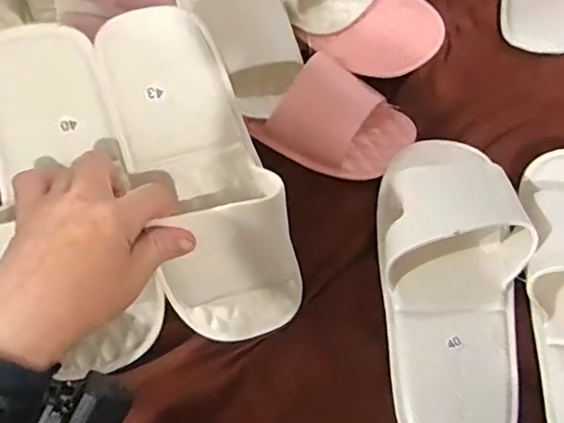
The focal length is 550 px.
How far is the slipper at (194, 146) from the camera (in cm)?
37.6
